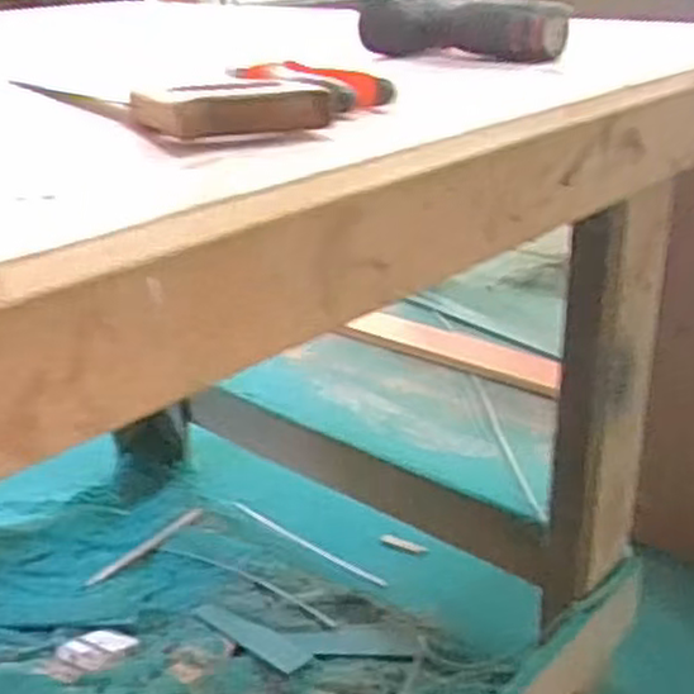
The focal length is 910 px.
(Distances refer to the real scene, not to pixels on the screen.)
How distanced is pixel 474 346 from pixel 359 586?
100.2 cm

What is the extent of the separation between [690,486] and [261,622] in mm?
786

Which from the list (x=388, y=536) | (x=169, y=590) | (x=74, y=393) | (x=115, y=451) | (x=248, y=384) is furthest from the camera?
(x=248, y=384)

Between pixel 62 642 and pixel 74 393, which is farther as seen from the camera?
pixel 62 642

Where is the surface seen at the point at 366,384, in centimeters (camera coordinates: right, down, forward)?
(4.4, 8.4, 203.3)

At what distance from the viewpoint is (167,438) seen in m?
1.70

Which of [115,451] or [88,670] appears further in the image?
[115,451]

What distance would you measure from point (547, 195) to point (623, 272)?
0.24 m

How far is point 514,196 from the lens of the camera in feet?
2.19

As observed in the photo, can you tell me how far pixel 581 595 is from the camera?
1.05 metres

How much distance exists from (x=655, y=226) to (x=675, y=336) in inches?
24.58

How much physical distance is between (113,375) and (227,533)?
109.7 centimetres

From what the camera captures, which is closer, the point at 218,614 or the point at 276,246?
the point at 276,246

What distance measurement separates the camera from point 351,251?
547 millimetres

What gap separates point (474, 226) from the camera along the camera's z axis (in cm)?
63.6

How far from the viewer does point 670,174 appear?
0.85 m

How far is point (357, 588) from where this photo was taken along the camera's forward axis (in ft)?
4.52

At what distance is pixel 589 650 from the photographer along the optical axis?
112.3 centimetres

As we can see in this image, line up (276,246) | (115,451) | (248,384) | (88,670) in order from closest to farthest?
(276,246)
(88,670)
(115,451)
(248,384)

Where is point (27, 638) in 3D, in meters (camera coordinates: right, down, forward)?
(-0.440, 0.402, 1.240)

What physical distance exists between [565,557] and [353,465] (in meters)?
0.60

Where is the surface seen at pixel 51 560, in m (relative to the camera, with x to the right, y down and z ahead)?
(-0.472, 0.340, 1.441)

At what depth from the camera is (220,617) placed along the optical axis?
129.1cm
